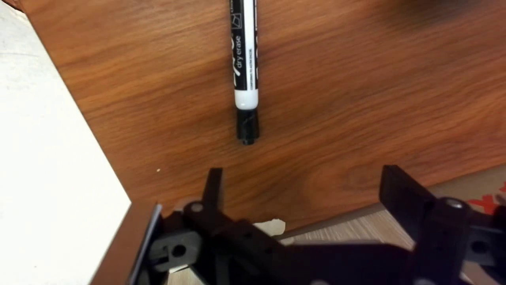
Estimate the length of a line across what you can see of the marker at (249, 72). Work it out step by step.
True size ≈ 1.7 cm
Opposite edges: (233, 72), (258, 72)
Size in the image = 258 - 233 = 25 px
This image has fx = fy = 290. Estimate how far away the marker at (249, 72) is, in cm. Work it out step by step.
Depth = focal length × true size / size in the image = 290 × 1.7 / 25 = 19.7 cm
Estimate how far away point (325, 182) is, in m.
0.243
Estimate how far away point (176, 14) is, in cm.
19.4
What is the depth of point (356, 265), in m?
0.087
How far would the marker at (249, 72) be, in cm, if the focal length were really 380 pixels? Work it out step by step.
Depth = focal length × true size / size in the image = 380 × 1.7 / 25 = 25.8 cm
